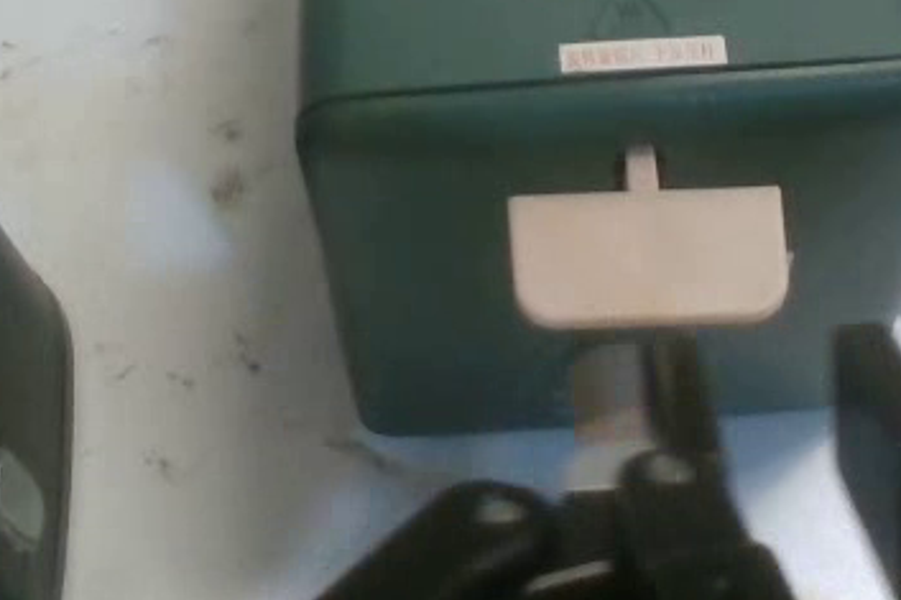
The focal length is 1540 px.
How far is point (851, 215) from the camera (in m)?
0.315
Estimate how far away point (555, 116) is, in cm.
28.1
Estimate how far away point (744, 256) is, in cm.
28.3
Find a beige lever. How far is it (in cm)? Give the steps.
Location: (641, 256)
Opposite edges: (511, 238), (784, 238)
Span in the image = 784 - 511 = 273 px
True span ≈ 5.0 cm
Distance = focal length × true span / span in the image = 1540 × 5.0 / 273 = 28.2 cm
